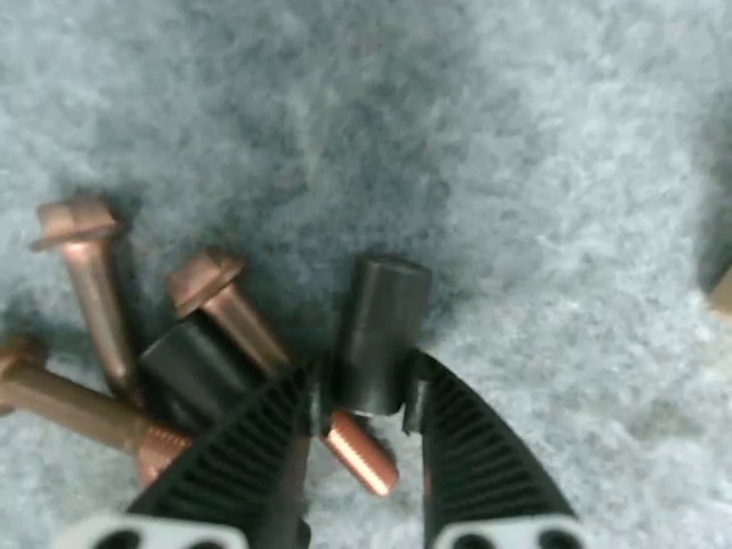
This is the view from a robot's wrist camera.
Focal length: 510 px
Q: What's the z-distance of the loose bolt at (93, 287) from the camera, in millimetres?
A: 115 mm, roughly.
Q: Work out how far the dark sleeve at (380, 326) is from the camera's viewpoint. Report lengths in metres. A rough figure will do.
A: Roughly 0.11 m from the viewpoint.
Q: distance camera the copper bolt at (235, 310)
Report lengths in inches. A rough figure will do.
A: About 5 in from the camera.
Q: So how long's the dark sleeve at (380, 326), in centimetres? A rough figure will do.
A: 3 cm or so.
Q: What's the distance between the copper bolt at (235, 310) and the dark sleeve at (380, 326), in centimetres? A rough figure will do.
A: They're about 3 cm apart.
